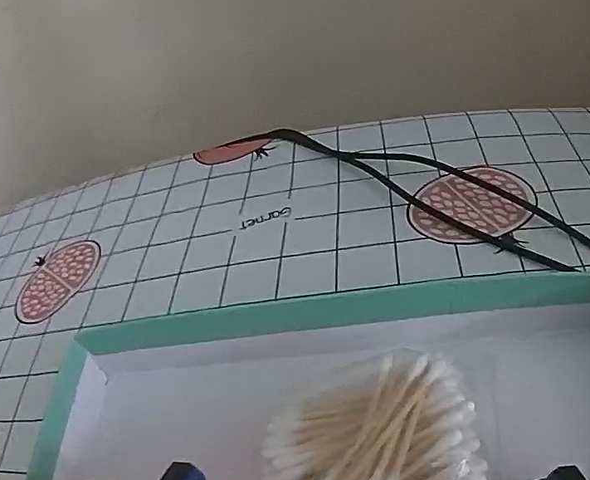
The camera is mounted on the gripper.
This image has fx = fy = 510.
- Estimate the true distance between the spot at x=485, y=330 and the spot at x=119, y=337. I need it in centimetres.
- It's about 15.4 centimetres.
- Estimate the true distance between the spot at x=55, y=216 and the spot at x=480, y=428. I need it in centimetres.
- It's about 34.3 centimetres.
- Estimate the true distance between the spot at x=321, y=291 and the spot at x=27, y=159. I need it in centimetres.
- It's about 40.7 centimetres.
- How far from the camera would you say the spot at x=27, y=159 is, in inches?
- It's 19.2 inches away.
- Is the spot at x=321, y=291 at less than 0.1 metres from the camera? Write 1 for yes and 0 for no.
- 0
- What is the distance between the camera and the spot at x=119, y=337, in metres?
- Close to 0.213 metres.
